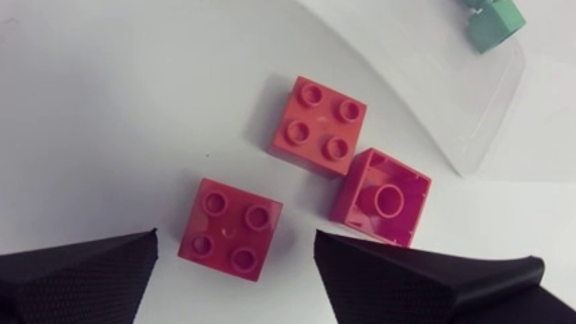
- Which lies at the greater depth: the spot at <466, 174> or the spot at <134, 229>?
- the spot at <466, 174>
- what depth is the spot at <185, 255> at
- 4.1 in
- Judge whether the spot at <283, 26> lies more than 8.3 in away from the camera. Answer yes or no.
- no
